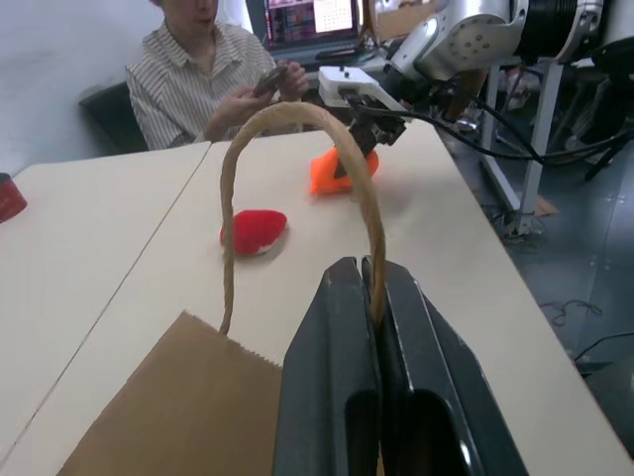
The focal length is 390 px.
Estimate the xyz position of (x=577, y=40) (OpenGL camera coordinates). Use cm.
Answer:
(22.2, 17.1, -33.1)

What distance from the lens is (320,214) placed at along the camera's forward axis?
0.48 metres

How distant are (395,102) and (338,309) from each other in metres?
0.37

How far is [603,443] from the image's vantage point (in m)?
0.23

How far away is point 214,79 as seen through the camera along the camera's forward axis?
94.9 cm

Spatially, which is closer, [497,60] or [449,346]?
[449,346]

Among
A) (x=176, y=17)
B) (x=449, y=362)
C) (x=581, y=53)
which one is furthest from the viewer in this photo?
(x=176, y=17)

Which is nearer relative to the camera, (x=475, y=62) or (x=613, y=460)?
(x=613, y=460)

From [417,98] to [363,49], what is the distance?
34.48 inches

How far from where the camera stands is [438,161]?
55.0 cm

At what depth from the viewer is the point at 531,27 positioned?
333 millimetres

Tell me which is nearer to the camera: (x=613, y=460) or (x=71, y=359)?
(x=613, y=460)

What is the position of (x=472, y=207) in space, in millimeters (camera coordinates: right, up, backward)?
(176, 36, -444)

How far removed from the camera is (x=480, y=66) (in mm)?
375

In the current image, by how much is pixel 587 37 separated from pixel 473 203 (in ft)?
0.61

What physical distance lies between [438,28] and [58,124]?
33.14 inches

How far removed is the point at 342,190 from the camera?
51.0cm

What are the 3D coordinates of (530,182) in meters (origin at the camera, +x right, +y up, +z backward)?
(0.663, 0.177, -1.208)

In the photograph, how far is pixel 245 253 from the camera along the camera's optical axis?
16.98 inches

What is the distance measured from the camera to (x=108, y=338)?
362mm

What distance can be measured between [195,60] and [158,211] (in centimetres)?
52.5

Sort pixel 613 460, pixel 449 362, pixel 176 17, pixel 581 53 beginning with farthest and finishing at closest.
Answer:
pixel 176 17 > pixel 581 53 > pixel 613 460 > pixel 449 362

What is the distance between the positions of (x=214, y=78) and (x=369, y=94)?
0.68m
